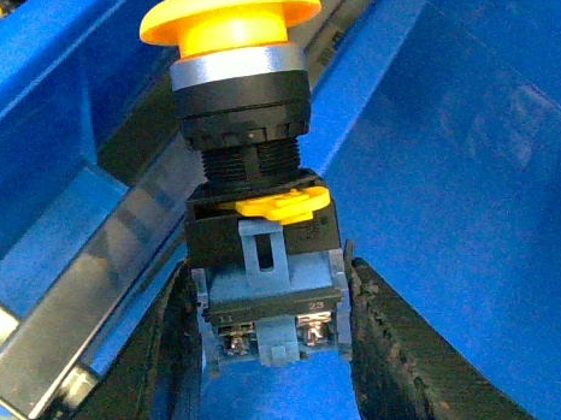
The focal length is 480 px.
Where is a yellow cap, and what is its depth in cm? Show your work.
Pixel: (244, 12)
Edges: (139, 30), (319, 2)
Apparent size = √((319 − 139)² + (30 − 2)²) = 182 px
Actual size ≈ 3.4 cm
Depth = focal length × actual size / apparent size = 480 × 3.4 / 182 = 9.0 cm
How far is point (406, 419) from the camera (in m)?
0.068
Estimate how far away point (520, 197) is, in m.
0.410
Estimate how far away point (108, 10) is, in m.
0.185
